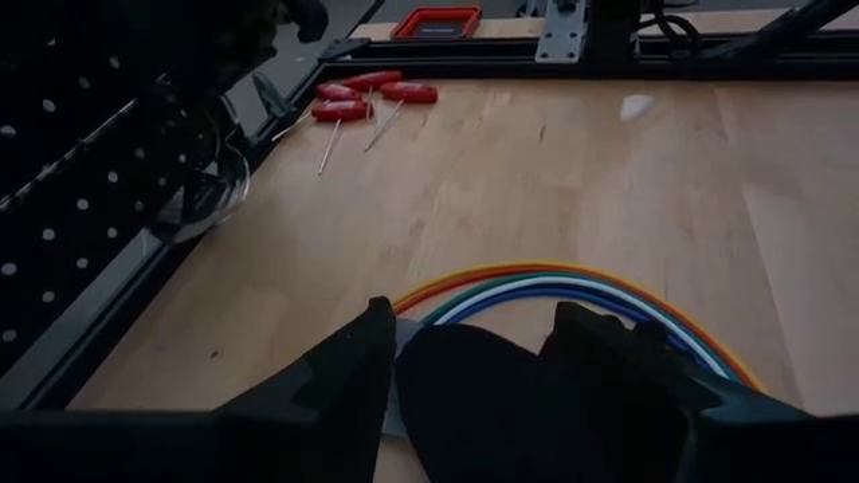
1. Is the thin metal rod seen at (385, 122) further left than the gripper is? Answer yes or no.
yes
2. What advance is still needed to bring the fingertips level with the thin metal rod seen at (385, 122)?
~0.430 m
